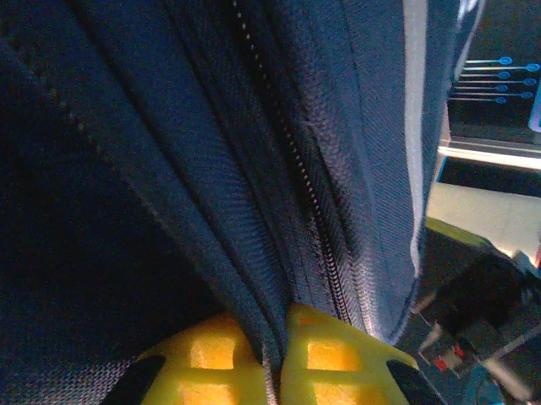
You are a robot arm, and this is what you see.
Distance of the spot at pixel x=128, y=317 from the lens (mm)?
I'd estimate 74 mm.
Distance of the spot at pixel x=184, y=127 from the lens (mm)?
I'd estimate 61 mm.
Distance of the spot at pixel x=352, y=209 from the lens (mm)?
I'd estimate 86 mm.
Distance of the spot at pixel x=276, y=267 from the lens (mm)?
I'd estimate 85 mm.
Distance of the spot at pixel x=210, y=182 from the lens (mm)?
I'd estimate 65 mm.
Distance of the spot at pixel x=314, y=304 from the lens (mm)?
I'd estimate 98 mm.
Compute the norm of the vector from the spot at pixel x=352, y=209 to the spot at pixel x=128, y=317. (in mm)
My estimate is 60 mm.
